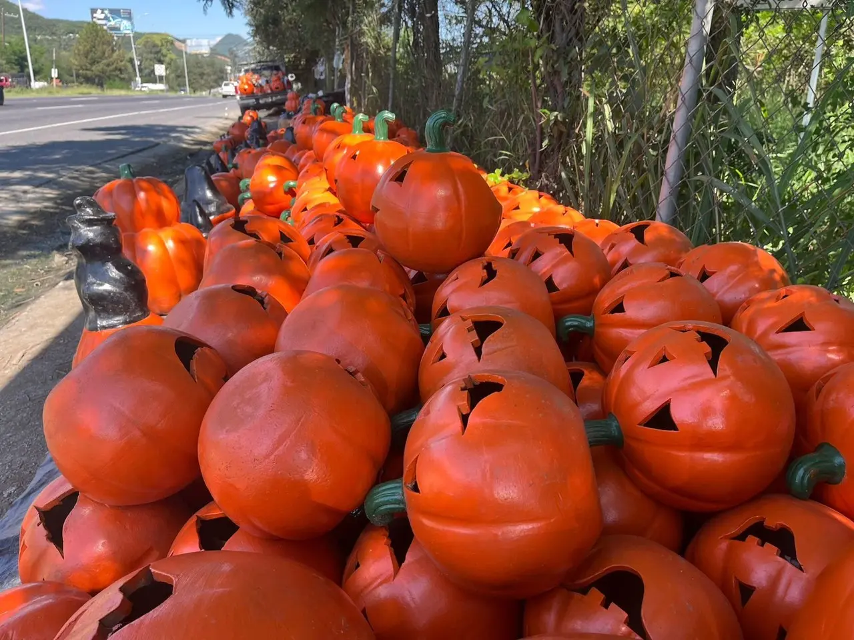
**Quick check: width of the green pumpkin stem located at column 816, row 470?**
4.9 centimeters

**For a two-finger grasp, how wide is the clay pumpkin located at column 496, row 489?**
27.4 centimeters

